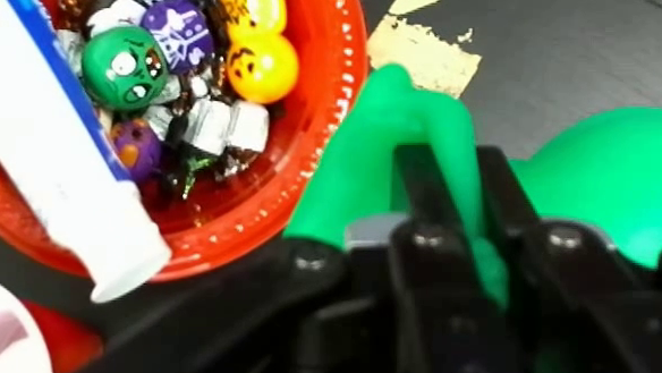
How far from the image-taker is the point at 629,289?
0.112m

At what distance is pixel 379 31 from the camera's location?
378 millimetres

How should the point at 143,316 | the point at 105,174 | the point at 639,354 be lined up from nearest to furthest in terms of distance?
the point at 639,354 → the point at 105,174 → the point at 143,316

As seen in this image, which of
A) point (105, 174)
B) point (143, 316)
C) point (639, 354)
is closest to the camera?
point (639, 354)

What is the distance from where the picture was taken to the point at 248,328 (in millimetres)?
107

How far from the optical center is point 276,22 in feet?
1.104

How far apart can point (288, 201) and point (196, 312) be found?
200 millimetres

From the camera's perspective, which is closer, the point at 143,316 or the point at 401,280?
the point at 401,280

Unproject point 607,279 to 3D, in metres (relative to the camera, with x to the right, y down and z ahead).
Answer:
(0.038, 0.013, 0.118)

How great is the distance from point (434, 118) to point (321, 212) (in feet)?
0.110

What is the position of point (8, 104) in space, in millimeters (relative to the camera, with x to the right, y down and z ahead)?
(-116, -29, 292)

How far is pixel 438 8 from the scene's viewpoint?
379 millimetres

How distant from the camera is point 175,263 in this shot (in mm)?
306

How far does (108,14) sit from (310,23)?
0.082m

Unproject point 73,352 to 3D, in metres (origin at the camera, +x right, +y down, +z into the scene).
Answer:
(-0.091, 0.058, 0.297)

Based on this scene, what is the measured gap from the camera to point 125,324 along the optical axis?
0.358m

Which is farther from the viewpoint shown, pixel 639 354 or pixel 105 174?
pixel 105 174

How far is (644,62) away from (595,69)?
0.85 inches

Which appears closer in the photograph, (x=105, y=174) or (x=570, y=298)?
(x=570, y=298)

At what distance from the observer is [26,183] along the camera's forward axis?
0.287 meters

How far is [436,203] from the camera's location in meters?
0.143

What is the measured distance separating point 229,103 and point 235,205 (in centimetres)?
5.4

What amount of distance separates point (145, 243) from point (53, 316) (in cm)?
5.0
